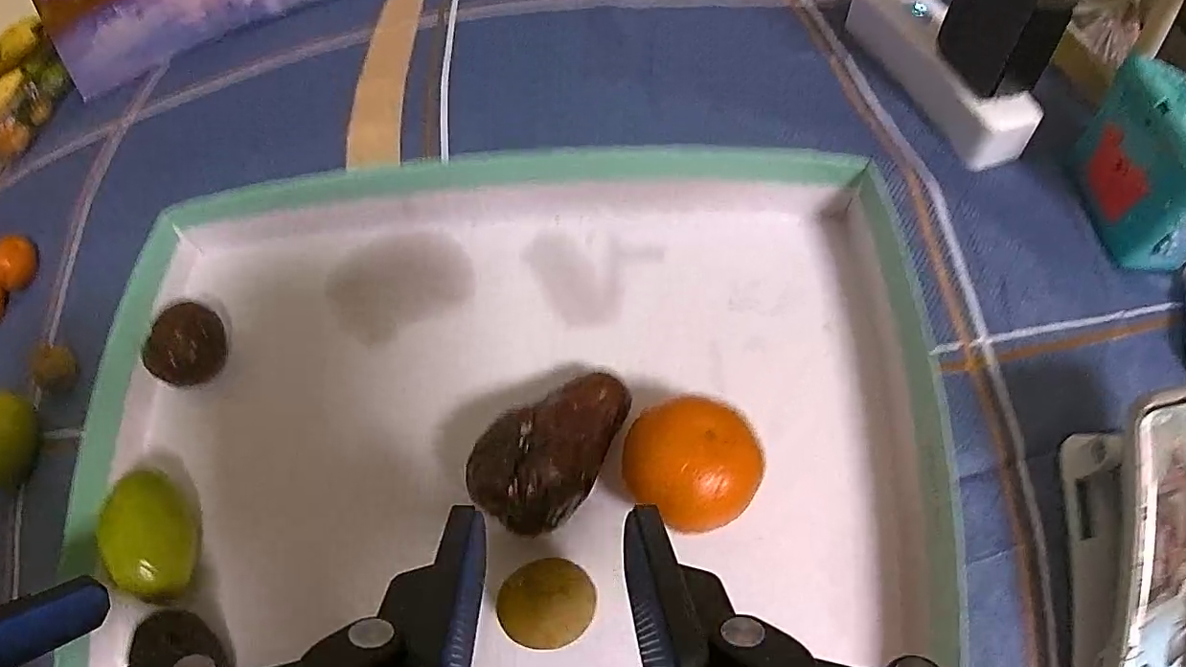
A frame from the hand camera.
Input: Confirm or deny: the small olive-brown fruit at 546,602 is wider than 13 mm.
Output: Yep.
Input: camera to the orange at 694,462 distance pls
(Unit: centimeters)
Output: 14.3 cm.
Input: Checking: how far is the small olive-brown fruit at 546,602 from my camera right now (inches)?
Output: 5.7 in.
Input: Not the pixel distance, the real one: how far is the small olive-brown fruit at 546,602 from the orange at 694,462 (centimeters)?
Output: 5.2 cm.
